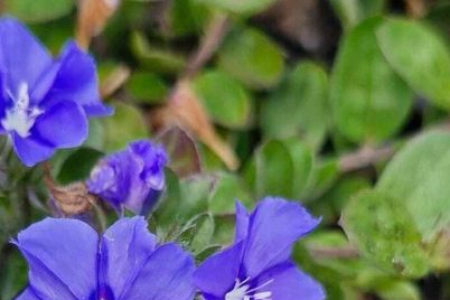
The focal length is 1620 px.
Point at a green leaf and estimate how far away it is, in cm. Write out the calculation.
Pixel: (366, 88)
Opposite edges: (357, 26), (375, 141)
Apparent size = √((375 − 357)² + (141 − 26)²) = 116 px
Actual size ≈ 1.6 cm
Distance from the camera = focal length × actual size ÷ apparent size = 1620 × 1.6 ÷ 116 = 22.3 cm
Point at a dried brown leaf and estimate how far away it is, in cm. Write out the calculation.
Pixel: (195, 122)
Opposite edges: (170, 95), (237, 167)
Apparent size = √((237 − 170)² + (167 − 95)²) = 98 px
Actual size ≈ 1.3 cm
Distance from the camera = focal length × actual size ÷ apparent size = 1620 × 1.3 ÷ 98 = 21.5 cm
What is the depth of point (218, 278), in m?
0.163
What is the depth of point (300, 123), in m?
0.223
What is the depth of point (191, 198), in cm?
18.5
